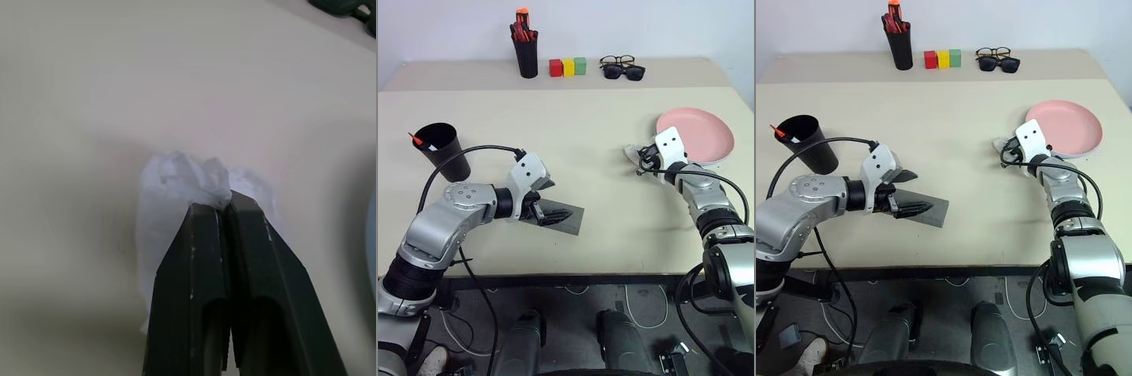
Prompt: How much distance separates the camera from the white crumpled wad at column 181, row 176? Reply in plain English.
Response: 10.6 centimetres or so.

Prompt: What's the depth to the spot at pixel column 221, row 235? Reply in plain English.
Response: The spot at pixel column 221, row 235 sits about 7.7 centimetres away.

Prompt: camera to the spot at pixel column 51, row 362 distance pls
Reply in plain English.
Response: Close to 8.5 centimetres.

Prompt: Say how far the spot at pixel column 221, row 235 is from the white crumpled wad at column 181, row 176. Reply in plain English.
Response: ~3.5 centimetres

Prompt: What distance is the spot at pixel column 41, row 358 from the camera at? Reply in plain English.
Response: Approximately 8.6 centimetres.

